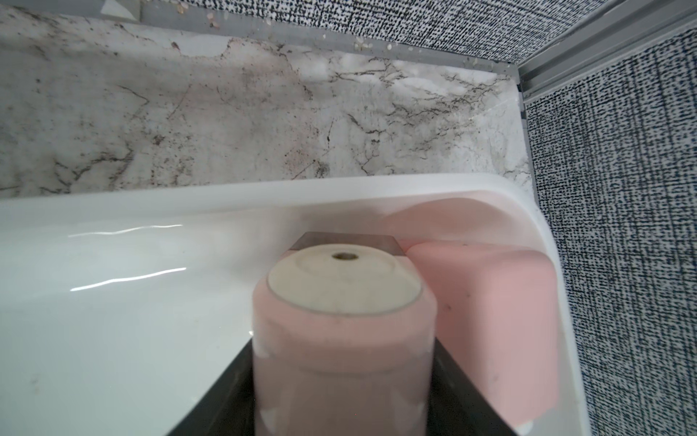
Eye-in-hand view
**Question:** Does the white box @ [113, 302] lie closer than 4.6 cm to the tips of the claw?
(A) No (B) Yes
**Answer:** (A) No

